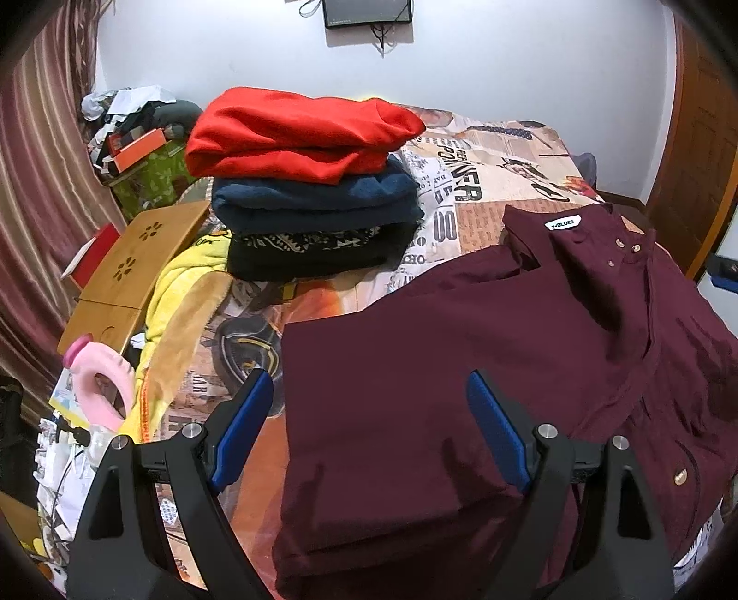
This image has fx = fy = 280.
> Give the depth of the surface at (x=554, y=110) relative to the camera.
Approximately 1.089 m.
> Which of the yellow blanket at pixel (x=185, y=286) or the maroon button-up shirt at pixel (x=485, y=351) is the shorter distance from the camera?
The maroon button-up shirt.
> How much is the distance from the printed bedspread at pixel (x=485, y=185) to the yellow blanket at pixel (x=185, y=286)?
Approximately 0.450 m.
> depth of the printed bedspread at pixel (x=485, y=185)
Approximately 0.371 m.
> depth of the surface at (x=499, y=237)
Approximately 0.328 m.
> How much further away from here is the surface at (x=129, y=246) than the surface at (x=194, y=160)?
Approximately 0.330 m.
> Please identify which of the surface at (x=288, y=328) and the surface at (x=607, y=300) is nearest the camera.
The surface at (x=607, y=300).
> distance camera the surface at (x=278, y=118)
Approximately 0.226 m.
